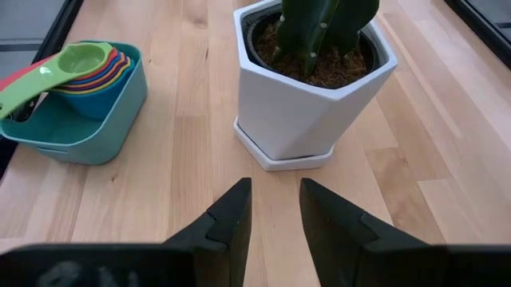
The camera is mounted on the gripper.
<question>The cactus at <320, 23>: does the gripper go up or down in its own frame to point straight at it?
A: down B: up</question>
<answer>B</answer>
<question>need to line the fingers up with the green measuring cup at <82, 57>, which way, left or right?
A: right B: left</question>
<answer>B</answer>
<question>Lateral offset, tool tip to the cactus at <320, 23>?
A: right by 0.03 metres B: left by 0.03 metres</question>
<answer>A</answer>
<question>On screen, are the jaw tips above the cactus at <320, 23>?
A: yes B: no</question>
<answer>B</answer>
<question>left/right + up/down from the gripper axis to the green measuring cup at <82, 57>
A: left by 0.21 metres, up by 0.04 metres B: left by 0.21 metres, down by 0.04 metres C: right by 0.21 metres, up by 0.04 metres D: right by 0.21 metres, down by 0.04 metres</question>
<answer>A</answer>
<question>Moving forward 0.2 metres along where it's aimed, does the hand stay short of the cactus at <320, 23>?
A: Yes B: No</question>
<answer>B</answer>
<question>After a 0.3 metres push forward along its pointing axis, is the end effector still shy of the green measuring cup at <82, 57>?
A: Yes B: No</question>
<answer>B</answer>
